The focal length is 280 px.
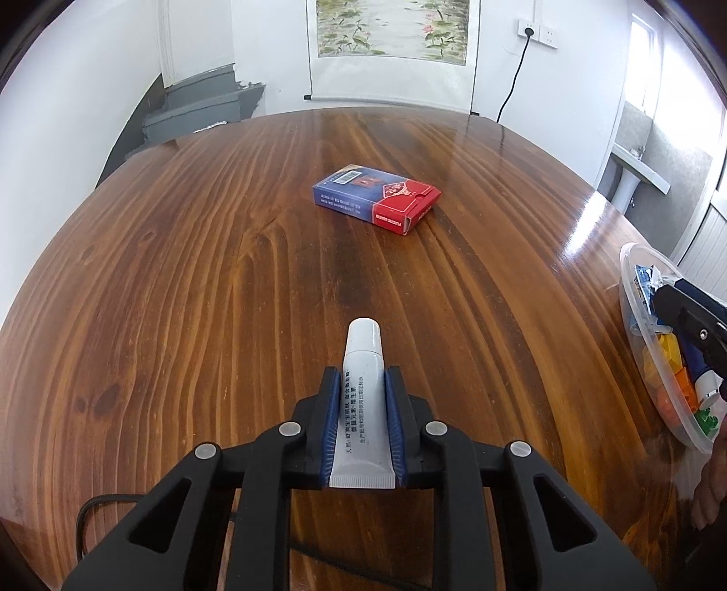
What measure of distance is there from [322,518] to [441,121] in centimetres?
64.0

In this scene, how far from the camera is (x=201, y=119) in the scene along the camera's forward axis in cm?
106.2

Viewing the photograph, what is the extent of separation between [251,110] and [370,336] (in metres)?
1.454

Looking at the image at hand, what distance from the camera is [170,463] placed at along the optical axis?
9.6cm

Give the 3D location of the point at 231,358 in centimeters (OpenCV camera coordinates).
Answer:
(-6.8, 2.9, 13.6)

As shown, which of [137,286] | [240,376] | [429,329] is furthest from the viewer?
[137,286]

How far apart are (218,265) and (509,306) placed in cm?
20.0

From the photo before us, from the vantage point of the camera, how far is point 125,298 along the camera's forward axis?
0.162 metres

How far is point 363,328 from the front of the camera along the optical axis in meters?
0.139

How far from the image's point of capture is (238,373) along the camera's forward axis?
5.13 inches

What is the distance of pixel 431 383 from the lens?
0.129m

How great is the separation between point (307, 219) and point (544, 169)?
395 millimetres

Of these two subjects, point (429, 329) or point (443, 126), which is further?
point (443, 126)

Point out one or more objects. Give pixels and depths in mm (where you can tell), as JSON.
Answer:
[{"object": "bowl", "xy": [632, 292]}, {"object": "black cable", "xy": [111, 498]}, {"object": "white tube", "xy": [364, 400], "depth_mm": 98}, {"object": "wooden table", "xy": [204, 273], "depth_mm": 177}]

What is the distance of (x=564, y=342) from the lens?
0.141 m

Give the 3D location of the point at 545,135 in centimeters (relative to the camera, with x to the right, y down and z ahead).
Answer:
(76.6, -69.0, 79.9)

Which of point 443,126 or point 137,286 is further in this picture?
point 443,126

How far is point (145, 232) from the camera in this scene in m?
0.218
